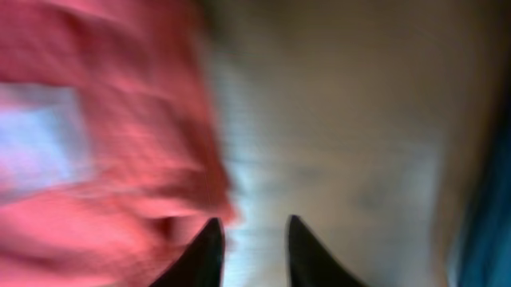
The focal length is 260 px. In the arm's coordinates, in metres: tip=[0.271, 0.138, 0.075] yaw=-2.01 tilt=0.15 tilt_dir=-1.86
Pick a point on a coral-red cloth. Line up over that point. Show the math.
Coral-red cloth: pixel (89, 234)
Spot straight below the gripper: (233, 141)
Gap right in the image ≈ -0.109 m
Gap up in the image ≈ -0.072 m
Image right, in the arm's axes = (cos(yaw), sin(yaw)) = (cos(-2.01), sin(-2.01)) = (-0.425, -0.905)
Image up, in the arm's axes = (-sin(yaw), cos(yaw)) = (0.905, -0.425)
Move = gap right × image right + gap up × image up = -0.109 × (-0.425, -0.905) + (-0.072) × (0.905, -0.425) = (-0.019, 0.129) m
Target = tip + move = (0.271, 0.138) + (-0.019, 0.129) = (0.252, 0.267) m
Distance to move = √((-0.019)² + 0.129²) = 0.130 m
Lined up before moving (within 0.02 m)? 0.130 ≥ 0.02, so no
